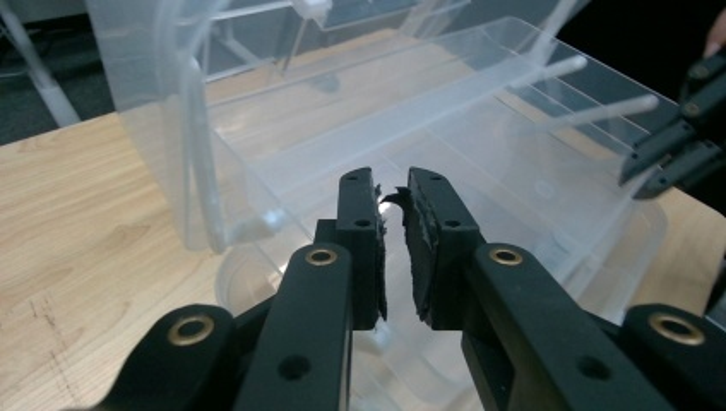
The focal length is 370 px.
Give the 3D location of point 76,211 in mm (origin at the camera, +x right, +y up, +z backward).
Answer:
(-266, -5, -341)

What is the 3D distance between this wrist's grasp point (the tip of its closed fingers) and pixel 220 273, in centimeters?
25.2

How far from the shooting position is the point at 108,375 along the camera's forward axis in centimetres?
25.9

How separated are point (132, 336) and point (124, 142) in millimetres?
229

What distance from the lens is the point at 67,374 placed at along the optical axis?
257 millimetres

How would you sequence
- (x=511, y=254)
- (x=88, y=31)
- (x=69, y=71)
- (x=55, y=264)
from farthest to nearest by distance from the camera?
1. (x=88, y=31)
2. (x=69, y=71)
3. (x=55, y=264)
4. (x=511, y=254)

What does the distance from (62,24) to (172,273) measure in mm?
1953

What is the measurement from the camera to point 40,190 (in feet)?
1.148

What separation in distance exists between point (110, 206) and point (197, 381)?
1.218 ft

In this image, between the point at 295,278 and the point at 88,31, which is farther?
the point at 88,31

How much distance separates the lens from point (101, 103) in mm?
1394

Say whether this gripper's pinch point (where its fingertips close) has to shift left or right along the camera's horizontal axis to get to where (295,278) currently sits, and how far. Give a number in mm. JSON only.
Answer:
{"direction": "left", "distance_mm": 22}

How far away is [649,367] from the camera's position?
0.187ft

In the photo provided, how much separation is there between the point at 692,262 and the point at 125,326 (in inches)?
22.22

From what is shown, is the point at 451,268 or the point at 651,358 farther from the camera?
the point at 451,268

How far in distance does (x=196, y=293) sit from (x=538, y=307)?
302 millimetres

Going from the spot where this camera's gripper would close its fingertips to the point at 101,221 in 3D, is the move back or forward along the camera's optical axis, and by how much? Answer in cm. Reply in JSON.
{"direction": "forward", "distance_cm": 22.4}

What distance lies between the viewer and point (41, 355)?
0.262m

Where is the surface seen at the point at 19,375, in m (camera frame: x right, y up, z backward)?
(-0.234, -0.116, -0.252)

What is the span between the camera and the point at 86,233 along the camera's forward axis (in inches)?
12.92

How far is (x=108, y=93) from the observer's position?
143.8cm

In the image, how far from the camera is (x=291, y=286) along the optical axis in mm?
67

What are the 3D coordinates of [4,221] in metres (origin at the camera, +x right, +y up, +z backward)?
(-0.315, -0.014, -0.324)

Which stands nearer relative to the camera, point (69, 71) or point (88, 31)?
point (69, 71)

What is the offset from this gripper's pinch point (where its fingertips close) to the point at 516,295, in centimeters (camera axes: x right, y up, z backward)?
(1.7, -0.8, 4.9)

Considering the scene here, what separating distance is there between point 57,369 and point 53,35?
1.984 metres

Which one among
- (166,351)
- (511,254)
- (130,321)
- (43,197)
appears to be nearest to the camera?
(166,351)
